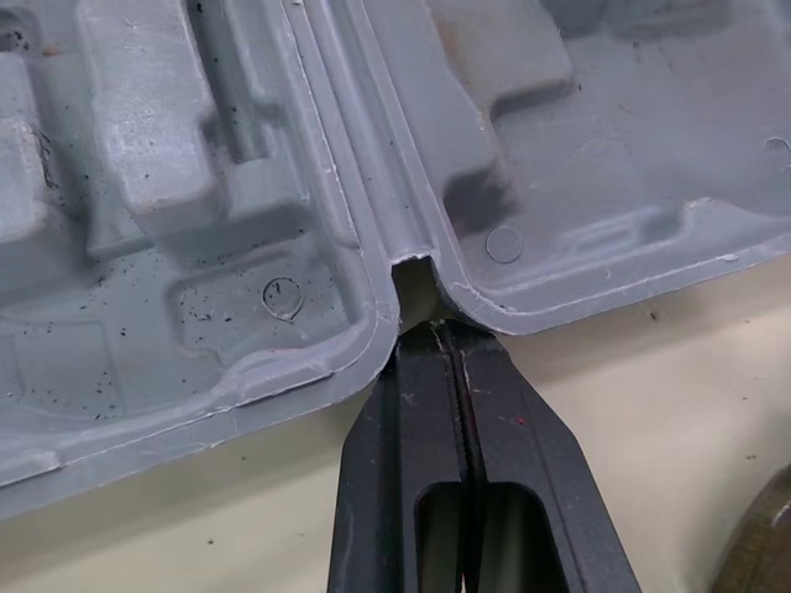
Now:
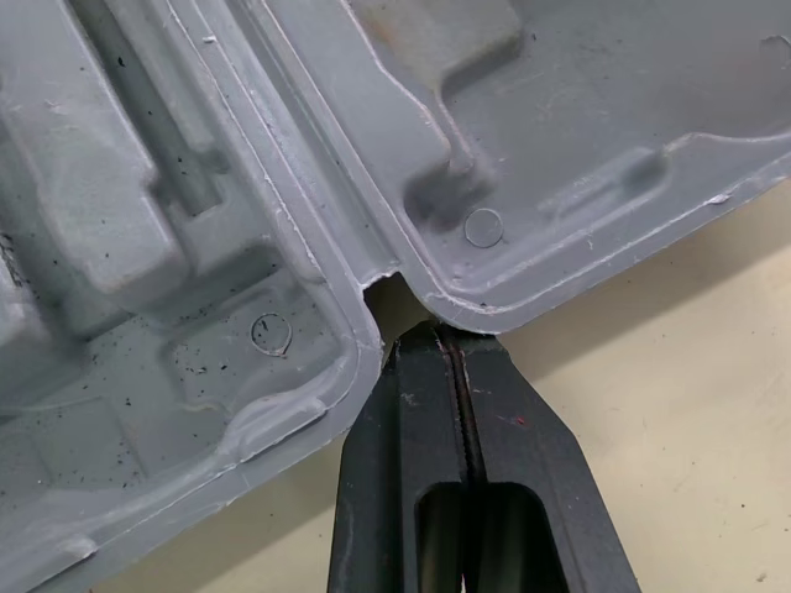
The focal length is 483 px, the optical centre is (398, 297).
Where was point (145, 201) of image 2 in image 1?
moved
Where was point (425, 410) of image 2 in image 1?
on the gripper
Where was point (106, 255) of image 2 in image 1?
moved
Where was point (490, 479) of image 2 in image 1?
on the gripper
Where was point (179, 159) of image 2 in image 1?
moved
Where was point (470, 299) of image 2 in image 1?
moved
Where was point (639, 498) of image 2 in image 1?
out of view
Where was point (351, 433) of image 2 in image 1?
on the gripper
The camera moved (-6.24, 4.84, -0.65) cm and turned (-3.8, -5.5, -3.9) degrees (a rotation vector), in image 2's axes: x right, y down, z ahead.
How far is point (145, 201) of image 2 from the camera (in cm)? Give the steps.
Same point in image 1: it moved, so can't triangulate
Estimated depth: about 8.7 cm
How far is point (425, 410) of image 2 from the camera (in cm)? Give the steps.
Same point in image 1: it moves with the camera, so can't triangulate
Estimated depth: about 6.8 cm
